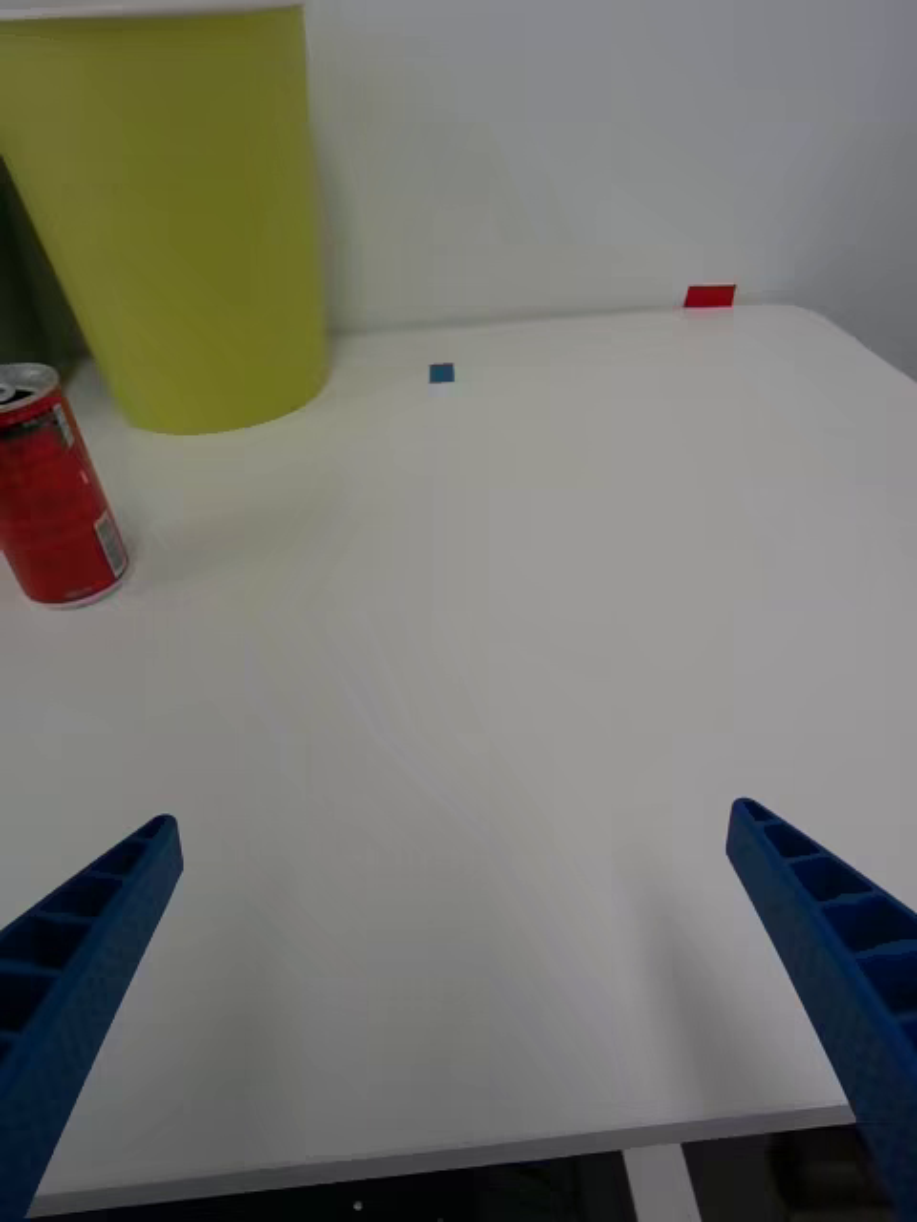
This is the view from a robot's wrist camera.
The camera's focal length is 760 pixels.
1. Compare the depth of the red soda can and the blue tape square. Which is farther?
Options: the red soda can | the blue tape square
the blue tape square
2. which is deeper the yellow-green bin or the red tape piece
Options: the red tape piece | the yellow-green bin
the red tape piece
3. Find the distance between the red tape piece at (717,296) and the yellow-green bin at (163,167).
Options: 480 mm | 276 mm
480 mm
